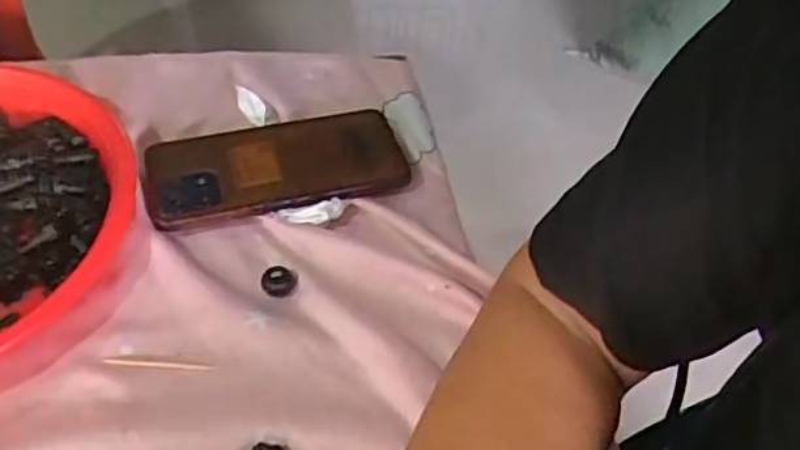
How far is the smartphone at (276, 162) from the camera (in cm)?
48.8
